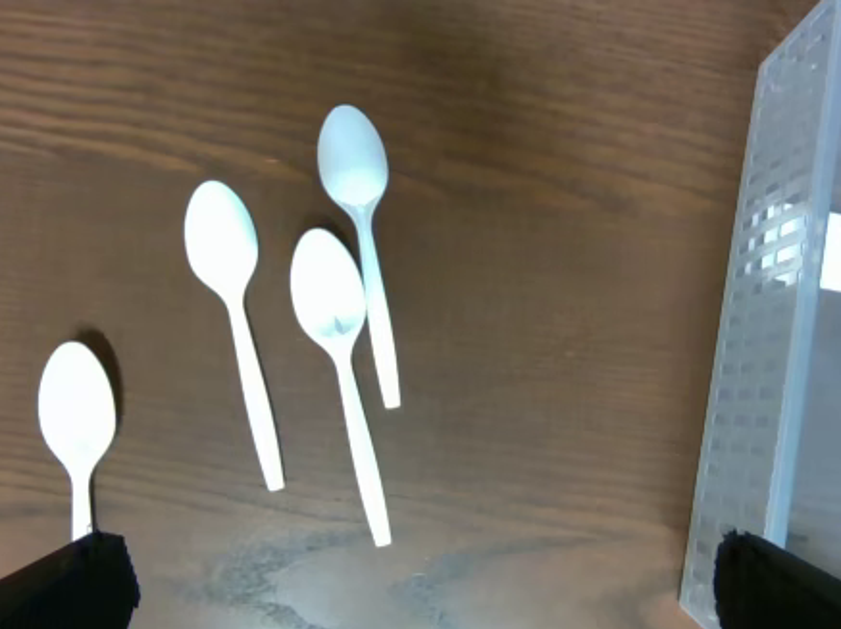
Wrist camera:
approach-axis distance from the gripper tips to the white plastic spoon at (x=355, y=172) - 27.3 centimeters.
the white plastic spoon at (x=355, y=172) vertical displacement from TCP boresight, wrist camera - Up by 0.9 centimeters.
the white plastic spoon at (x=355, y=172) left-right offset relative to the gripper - Left by 3.3 centimeters.
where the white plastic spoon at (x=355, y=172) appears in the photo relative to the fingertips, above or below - Above.
